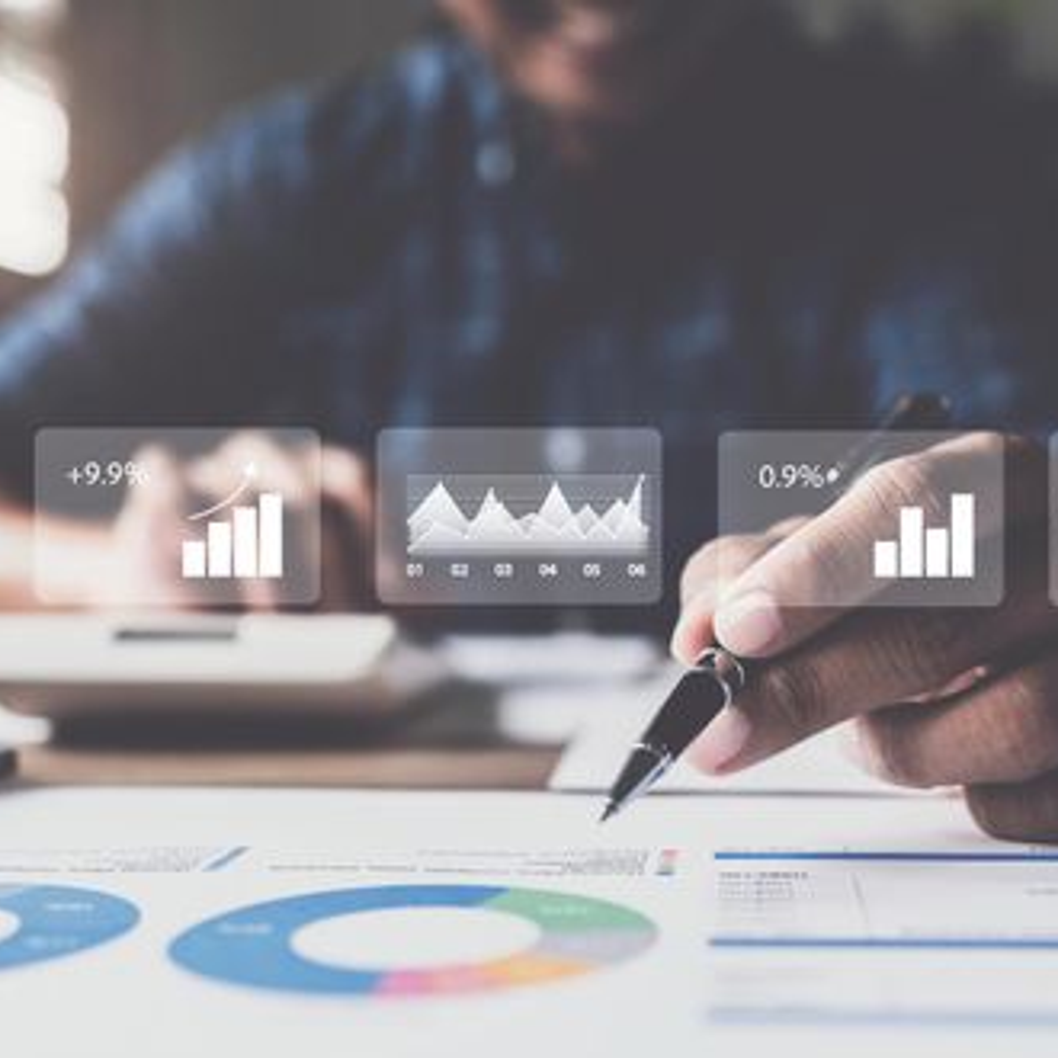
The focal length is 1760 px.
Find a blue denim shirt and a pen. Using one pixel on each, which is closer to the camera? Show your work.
Blue denim shirt: pixel (549, 270), depth ~ 87.9 cm
Pen: pixel (726, 665), depth ~ 33.4 cm
Compare the depths: 33.4 < 87.9
Answer: pen
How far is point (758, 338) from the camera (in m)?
0.87
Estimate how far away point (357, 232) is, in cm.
92.1
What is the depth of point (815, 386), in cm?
87.9
